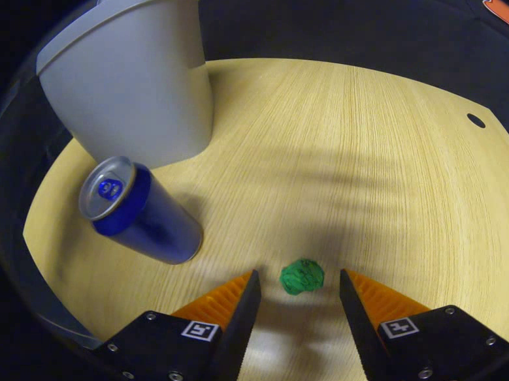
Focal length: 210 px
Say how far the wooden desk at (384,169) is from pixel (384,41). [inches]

13.8 in

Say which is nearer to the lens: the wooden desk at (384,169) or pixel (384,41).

the wooden desk at (384,169)

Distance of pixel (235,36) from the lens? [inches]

14.0 in

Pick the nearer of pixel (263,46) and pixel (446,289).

pixel (446,289)

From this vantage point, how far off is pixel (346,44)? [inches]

11.9 in

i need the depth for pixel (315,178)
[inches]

7.6 in

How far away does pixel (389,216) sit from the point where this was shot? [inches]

6.2 in

